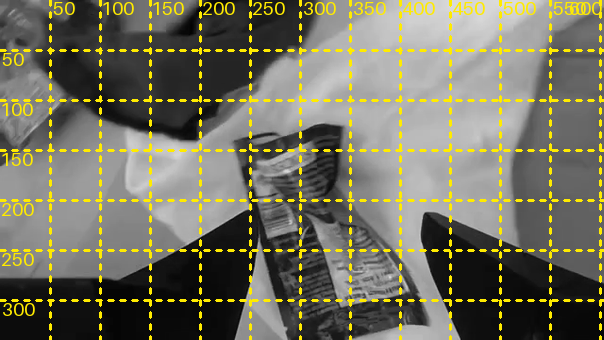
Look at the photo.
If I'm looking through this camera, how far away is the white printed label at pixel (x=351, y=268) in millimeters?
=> 169 mm
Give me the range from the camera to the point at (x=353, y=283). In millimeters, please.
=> 171 mm
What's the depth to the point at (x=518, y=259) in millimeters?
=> 68 mm
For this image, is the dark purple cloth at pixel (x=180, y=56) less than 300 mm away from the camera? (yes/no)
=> yes
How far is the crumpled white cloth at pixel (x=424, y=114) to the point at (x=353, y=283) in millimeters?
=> 103 mm
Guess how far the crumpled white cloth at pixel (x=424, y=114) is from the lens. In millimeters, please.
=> 172 mm
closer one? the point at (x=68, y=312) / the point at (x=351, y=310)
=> the point at (x=68, y=312)
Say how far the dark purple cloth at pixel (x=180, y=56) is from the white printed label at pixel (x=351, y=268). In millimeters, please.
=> 143 mm
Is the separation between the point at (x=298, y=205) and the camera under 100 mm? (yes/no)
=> no
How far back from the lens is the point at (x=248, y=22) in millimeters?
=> 158 mm
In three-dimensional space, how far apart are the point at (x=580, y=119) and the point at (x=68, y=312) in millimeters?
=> 220 mm
